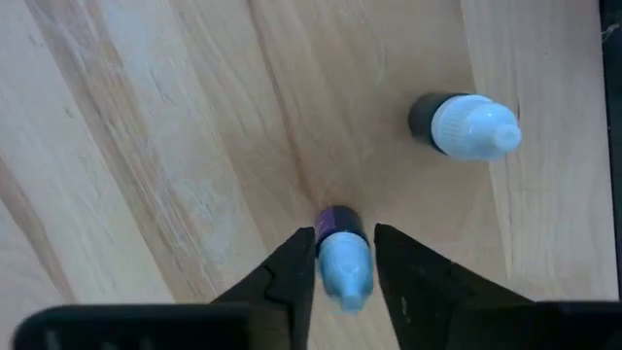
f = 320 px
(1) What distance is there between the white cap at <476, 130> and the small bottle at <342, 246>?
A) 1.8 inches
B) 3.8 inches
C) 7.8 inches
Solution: A
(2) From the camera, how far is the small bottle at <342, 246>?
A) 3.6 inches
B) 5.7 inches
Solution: A
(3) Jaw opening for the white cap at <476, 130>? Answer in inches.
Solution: 0.6 inches
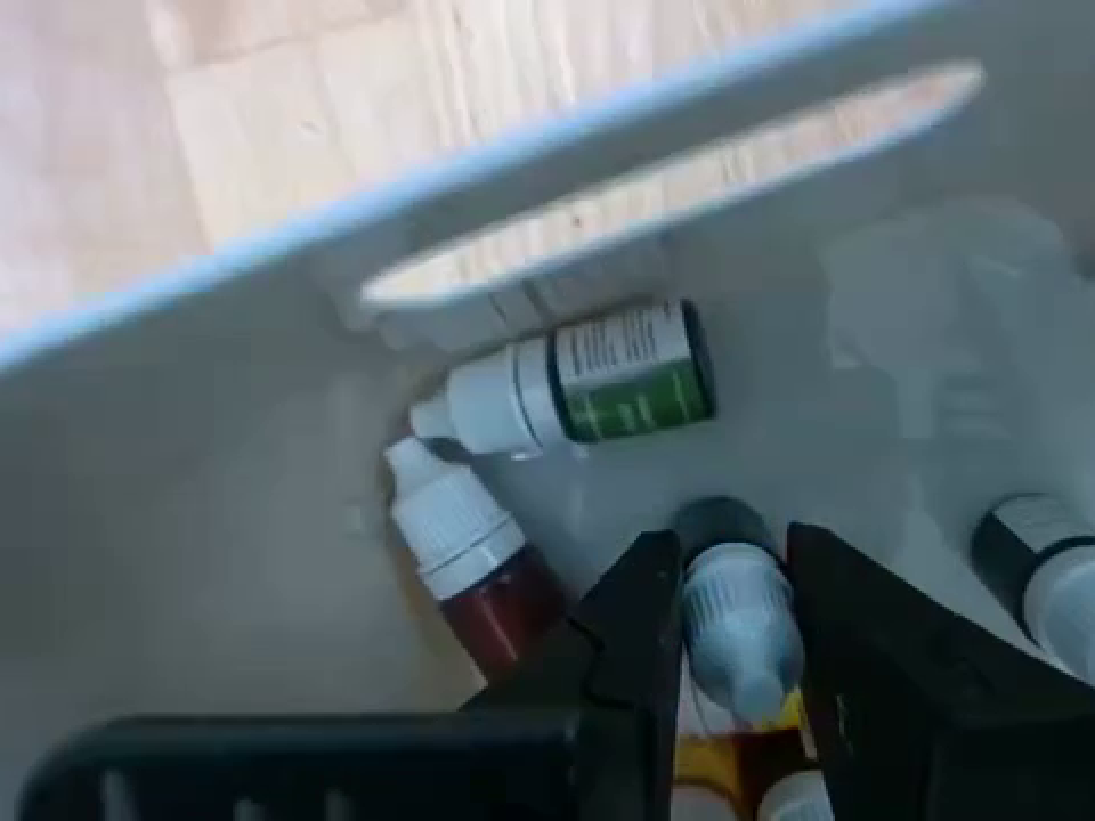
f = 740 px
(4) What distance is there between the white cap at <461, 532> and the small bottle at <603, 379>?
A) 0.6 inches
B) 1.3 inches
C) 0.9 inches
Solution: B
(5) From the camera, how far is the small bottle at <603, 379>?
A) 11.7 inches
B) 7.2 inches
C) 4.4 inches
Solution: C
